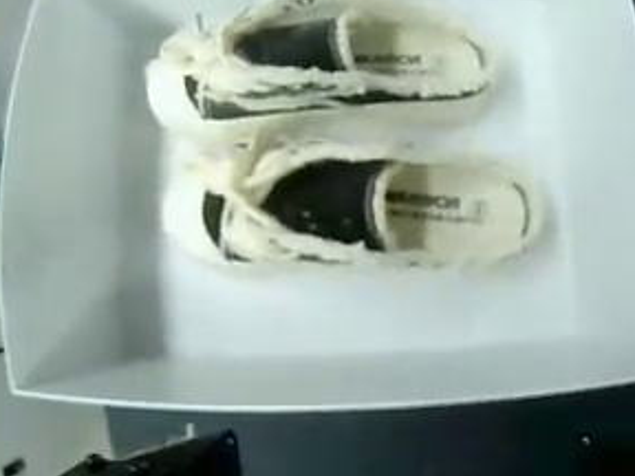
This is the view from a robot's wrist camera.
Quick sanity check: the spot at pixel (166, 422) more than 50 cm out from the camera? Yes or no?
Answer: no
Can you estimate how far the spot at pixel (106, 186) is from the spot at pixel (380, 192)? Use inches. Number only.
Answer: 8.4
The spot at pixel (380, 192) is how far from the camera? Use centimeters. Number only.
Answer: 27.9
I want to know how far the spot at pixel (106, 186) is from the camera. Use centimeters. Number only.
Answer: 34.1
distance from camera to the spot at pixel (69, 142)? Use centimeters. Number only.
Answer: 29.1
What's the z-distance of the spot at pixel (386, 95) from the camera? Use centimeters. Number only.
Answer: 30.3
